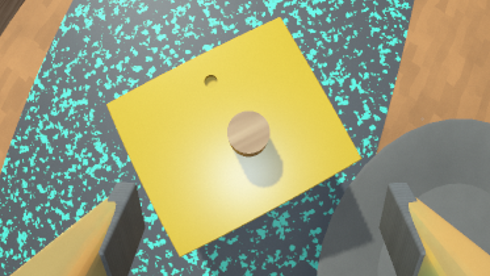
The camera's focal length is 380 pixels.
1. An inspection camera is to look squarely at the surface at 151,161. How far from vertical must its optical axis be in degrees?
0
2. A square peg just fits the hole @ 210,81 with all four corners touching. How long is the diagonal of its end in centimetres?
0.7
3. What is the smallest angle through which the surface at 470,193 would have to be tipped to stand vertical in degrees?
90
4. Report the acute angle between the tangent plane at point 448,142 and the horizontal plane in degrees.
20
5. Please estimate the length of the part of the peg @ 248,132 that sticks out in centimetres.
2.0
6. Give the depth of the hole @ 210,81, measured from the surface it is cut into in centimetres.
0.3
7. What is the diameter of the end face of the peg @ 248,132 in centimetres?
1.9
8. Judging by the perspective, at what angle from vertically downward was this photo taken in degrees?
7
